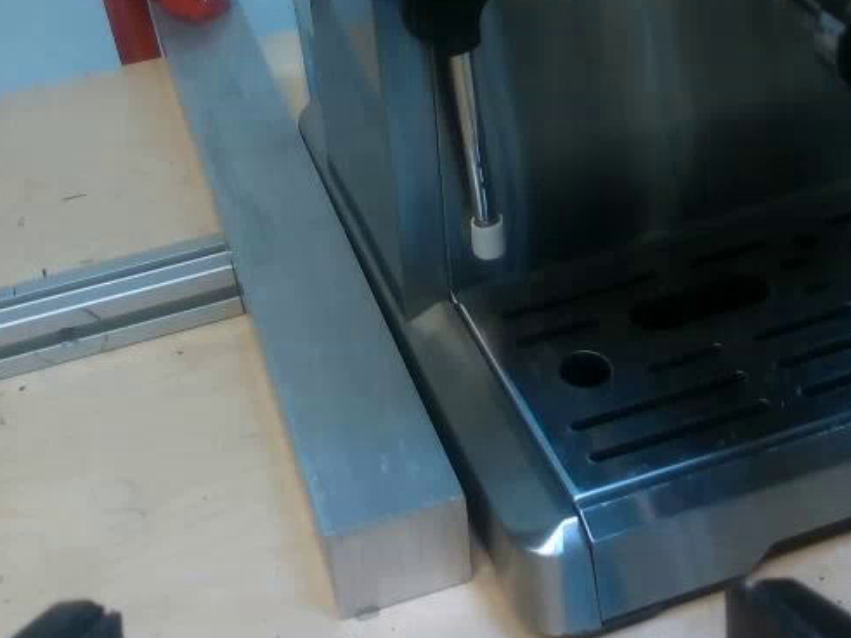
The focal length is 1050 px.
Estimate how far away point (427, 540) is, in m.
0.367
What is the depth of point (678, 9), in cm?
37.2
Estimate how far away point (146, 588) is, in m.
0.407
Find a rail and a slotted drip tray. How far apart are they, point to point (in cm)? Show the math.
Rail: at (14, 326), depth ~ 48.7 cm
Slotted drip tray: at (744, 363), depth ~ 38.0 cm
Difference in the image plane ~ 30.2 cm
Depth difference = 48.7 - 38.0 = 10.7 cm
Straight-line distance = sqrt(difference in the image plane**2 + depth difference**2) = sqrt(30.2**2 + 10.7**2) = 32.0 cm
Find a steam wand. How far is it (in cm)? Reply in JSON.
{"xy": [472, 155], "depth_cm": 38.1}
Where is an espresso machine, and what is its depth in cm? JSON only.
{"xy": [657, 137], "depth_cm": 40.6}
